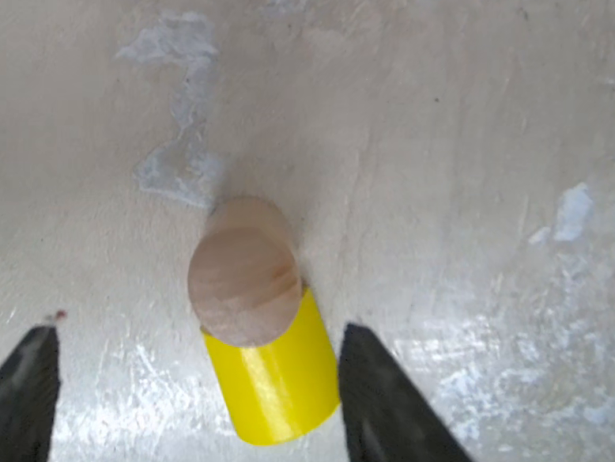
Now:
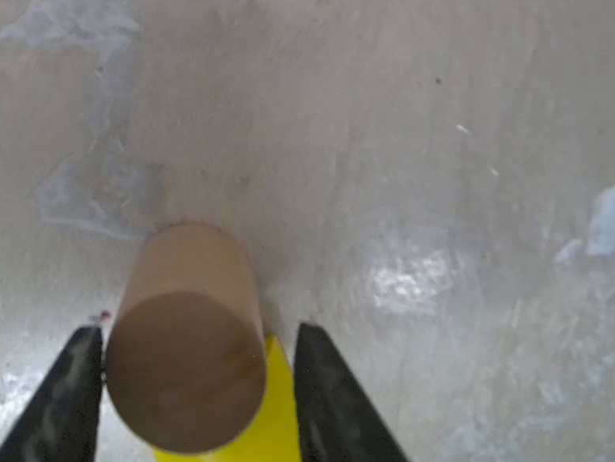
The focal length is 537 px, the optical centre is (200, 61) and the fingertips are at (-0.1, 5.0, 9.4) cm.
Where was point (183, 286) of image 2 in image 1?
[245, 225]
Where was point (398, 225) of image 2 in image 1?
[406, 208]
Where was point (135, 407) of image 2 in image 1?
[207, 308]
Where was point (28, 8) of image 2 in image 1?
[139, 35]
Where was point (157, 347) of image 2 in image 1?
[224, 266]
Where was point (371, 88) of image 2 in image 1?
[386, 103]
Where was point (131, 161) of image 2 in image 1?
[207, 149]
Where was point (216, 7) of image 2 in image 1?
[272, 40]
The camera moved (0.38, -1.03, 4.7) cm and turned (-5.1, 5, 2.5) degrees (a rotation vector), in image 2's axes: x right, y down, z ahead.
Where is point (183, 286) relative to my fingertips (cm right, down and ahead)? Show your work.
Same point in image 1: (245, 225)
Lens distortion: small
With the camera's turn undone = (245, 225) rotated by (5.1, -5, -2.5) degrees = (203, 172)
Shift in y = 172 - 286 = -114 px
Pixels from centre = 172 - 61 = 111 px
Depth = (focal length * move down - pixels from centre * move ahead) / shift = (537 * (-1.03) - 111 * 4.7) / (-114) = (-553.11 - 521.7) / (-114) = -1074.81 / (-114) = 9.4 cm
Right of the camera ~ -0.3 cm
Down from the camera ~ 3.7 cm
Offset = (right, down, depth) - fingertips = (-0.3, 3.7, 9.4) - (-0.1, 5.0, 9.4) = (-0.2, -1.3, 0.0) cm
Would the fingertips close on that exact spot? maybe
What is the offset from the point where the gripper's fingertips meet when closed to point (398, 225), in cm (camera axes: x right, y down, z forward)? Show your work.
Same point in image 1: (406, 208)
Lens distortion: small
With the camera's turn undone = (406, 208) rotated by (5.1, -5, -2.5) degrees = (355, 147)
Shift in y = 147 - 225 = -78 px
Pixels from centre = 147 - 61 = 86 px
Depth = (focal length * move down - pixels from centre * move ahead) / shift = (537 * (-1.03) - 86 * 4.7) / (-78) = (-553.11 - 404.2) / (-78) = -957.31 / (-78) = 12.3 cm
Right of the camera ~ 4.6 cm
Down from the camera ~ 3.5 cm
Offset = (right, down, depth) - fingertips = (4.6, 3.5, 12.3) - (-0.1, 5.0, 9.4) = (4.7, -1.5, 2.9) cm
Would the fingertips close on that exact spot? no
